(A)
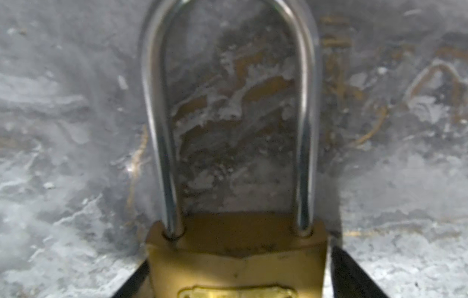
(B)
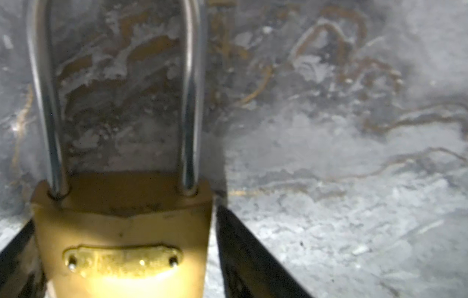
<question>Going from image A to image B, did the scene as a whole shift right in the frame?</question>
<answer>No.</answer>
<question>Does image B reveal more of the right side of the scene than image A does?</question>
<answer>Yes.</answer>
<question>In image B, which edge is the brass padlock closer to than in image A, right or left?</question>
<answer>Left.</answer>
